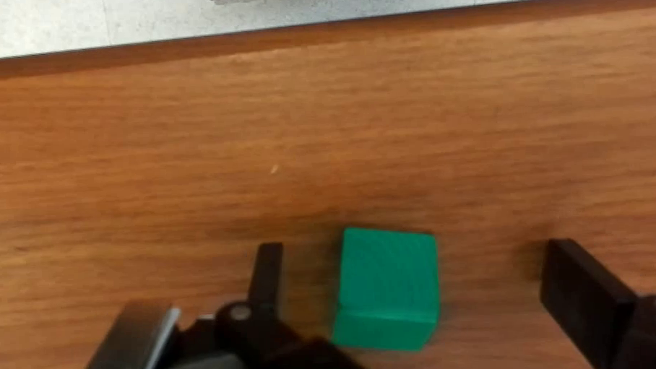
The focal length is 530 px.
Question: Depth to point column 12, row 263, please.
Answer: I'd estimate 6.7 inches.

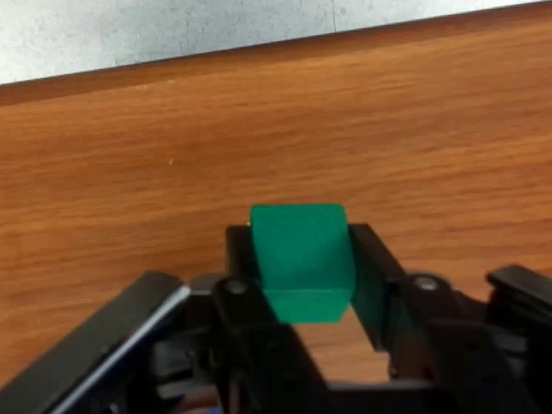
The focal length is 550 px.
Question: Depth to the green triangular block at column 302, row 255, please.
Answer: I'd estimate 6.2 inches.

